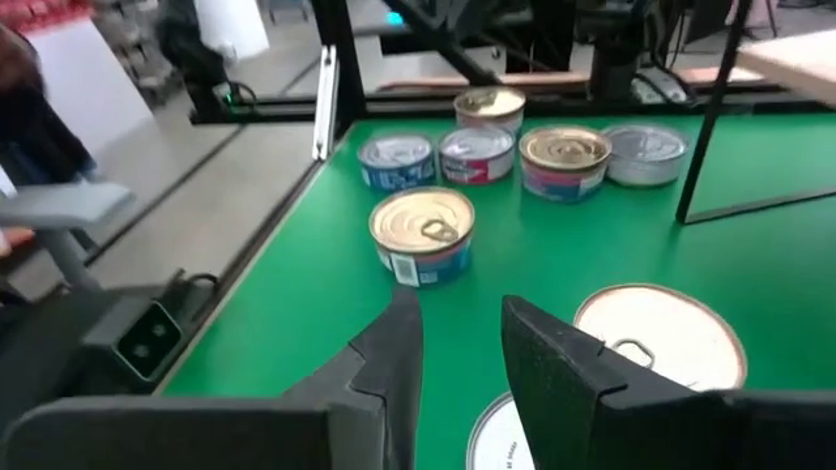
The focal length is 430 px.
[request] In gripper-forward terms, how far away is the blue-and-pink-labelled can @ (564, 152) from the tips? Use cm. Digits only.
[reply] 33.1
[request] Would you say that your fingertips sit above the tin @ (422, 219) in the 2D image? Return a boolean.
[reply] false
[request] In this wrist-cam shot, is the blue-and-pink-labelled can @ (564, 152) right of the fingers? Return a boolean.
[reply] true
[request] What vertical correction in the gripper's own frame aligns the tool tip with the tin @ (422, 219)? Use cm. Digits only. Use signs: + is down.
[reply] 5.7
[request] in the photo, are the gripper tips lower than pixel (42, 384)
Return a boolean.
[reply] false
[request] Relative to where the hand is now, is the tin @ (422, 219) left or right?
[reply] left
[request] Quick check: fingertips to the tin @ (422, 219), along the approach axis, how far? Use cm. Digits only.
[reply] 24.8
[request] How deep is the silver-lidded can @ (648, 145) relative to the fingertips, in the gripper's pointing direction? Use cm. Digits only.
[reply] 34.2
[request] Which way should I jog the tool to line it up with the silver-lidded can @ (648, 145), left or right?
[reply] right
